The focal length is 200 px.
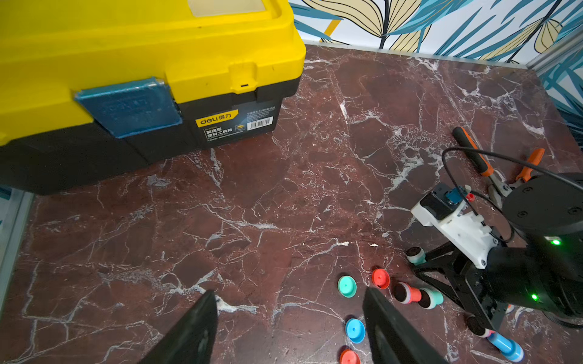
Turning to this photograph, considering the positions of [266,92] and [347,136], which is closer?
[266,92]

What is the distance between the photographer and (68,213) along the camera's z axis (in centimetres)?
26.6

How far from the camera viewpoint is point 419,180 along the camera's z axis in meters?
0.393

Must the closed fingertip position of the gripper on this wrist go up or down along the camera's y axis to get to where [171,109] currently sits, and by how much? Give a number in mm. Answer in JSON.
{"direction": "up", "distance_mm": 117}

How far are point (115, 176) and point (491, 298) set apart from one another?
1.638 feet

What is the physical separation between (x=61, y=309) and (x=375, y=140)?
51.0cm

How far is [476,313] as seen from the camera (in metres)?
0.235

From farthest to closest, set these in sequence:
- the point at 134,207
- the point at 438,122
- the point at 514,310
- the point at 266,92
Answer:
the point at 438,122 > the point at 514,310 > the point at 134,207 > the point at 266,92

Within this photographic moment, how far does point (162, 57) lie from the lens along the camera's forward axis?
0.561 feet

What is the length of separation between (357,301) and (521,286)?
0.585 feet

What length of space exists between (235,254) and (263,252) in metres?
0.038

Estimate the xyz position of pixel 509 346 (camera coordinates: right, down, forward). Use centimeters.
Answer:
(32.2, 22.8, 30.1)

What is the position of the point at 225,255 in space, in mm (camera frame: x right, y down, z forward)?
(-92, 97, 286)

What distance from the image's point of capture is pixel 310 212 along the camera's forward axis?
330mm

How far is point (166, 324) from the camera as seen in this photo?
24.9 cm

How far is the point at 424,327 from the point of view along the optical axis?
0.307 meters

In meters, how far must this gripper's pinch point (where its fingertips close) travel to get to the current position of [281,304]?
0.214

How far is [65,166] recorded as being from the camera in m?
0.224

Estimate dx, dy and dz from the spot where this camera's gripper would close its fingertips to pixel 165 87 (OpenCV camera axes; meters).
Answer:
(-0.112, -0.129, 0.086)

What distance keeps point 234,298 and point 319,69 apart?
42.6 cm

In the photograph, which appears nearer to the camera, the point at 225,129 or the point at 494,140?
the point at 225,129

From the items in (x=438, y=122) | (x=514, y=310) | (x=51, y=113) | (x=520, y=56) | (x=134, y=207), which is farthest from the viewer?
(x=520, y=56)

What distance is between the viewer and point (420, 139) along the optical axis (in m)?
0.428

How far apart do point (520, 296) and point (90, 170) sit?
50.0 centimetres

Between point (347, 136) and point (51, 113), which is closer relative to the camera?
point (51, 113)

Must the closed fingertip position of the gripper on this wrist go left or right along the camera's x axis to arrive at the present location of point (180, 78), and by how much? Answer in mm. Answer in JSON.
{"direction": "left", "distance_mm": 100}

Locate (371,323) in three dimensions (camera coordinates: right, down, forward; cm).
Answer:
(3.4, 5.7, 8.7)
